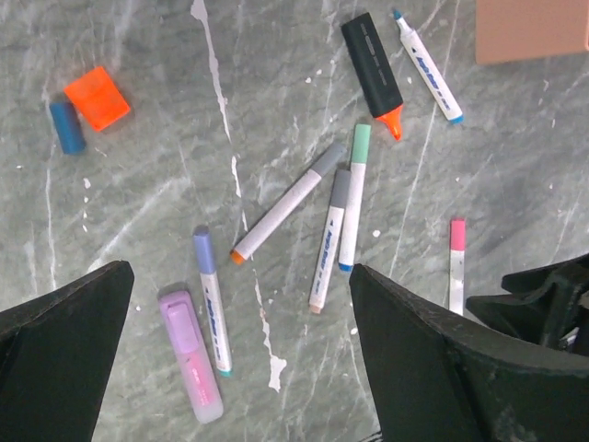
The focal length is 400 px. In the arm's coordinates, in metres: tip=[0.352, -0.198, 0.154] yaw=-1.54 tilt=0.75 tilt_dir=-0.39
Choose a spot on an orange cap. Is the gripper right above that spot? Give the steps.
Orange cap: pixel (98, 98)
Where the gripper would land: (175, 205)
Error right in the picture: about -0.047 m
Error up in the picture: about 0.070 m
Picture right, in the arm's axes = (cos(yaw), sin(yaw)) = (cos(-1.54), sin(-1.54)) = (0.031, -1.000)
Picture up, in the arm's axes = (-sin(yaw), cos(yaw)) = (1.000, 0.031)
Move = error right * picture right + error up * picture up = -0.047 * (0.031, -1.000) + 0.070 * (1.000, 0.031) = (0.069, 0.049) m
Goal = tip + move = (0.352, -0.198) + (0.069, 0.049) = (0.421, -0.149) m
Distance to move = sqrt(0.069^2 + 0.049^2) = 0.085 m
Lined up (within 0.02 m)? 0.085 >= 0.02, so no
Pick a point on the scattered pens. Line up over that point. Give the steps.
Scattered pens: pixel (286, 202)
Where the gripper would land: (175, 205)
Error right in the picture: about 0.083 m
Error up in the picture: about 0.000 m
Picture right, in the arm's axes = (cos(yaw), sin(yaw)) = (cos(-1.54), sin(-1.54)) = (0.031, -1.000)
Picture up, in the arm's axes = (-sin(yaw), cos(yaw)) = (1.000, 0.031)
Move = error right * picture right + error up * picture up = 0.083 * (0.031, -1.000) + 0.000 * (1.000, 0.031) = (0.003, -0.083) m
Goal = tip + move = (0.352, -0.198) + (0.003, -0.083) = (0.355, -0.281) m
Distance to move = sqrt(0.003^2 + (-0.083)^2) = 0.083 m
Lined up to begin with (within 0.02 m)? 0.083 >= 0.02, so no
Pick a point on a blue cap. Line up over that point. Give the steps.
Blue cap: pixel (66, 126)
Where the gripper would land: (175, 205)
Error right in the picture: about -0.066 m
Error up in the picture: about 0.054 m
Picture right, in the arm's axes = (cos(yaw), sin(yaw)) = (cos(-1.54), sin(-1.54)) = (0.031, -1.000)
Picture up, in the arm's axes = (-sin(yaw), cos(yaw)) = (1.000, 0.031)
Move = error right * picture right + error up * picture up = -0.066 * (0.031, -1.000) + 0.054 * (1.000, 0.031) = (0.052, 0.068) m
Goal = tip + move = (0.352, -0.198) + (0.052, 0.068) = (0.404, -0.130) m
Distance to move = sqrt(0.052^2 + 0.068^2) = 0.086 m
Lined up to begin with (within 0.02 m)? 0.086 >= 0.02, so no
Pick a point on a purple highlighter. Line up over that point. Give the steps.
Purple highlighter: pixel (190, 355)
Where the gripper would land: (175, 205)
Error right in the picture: about 0.006 m
Error up in the picture: about -0.113 m
Picture right, in the arm's axes = (cos(yaw), sin(yaw)) = (cos(-1.54), sin(-1.54)) = (0.031, -1.000)
Picture up, in the arm's axes = (-sin(yaw), cos(yaw)) = (1.000, 0.031)
Move = error right * picture right + error up * picture up = 0.006 * (0.031, -1.000) + (-0.113) * (1.000, 0.031) = (-0.113, -0.010) m
Goal = tip + move = (0.352, -0.198) + (-0.113, -0.010) = (0.239, -0.208) m
Distance to move = sqrt((-0.113)^2 + (-0.010)^2) = 0.113 m
Lined up to begin with (within 0.02 m)? 0.113 >= 0.02, so no
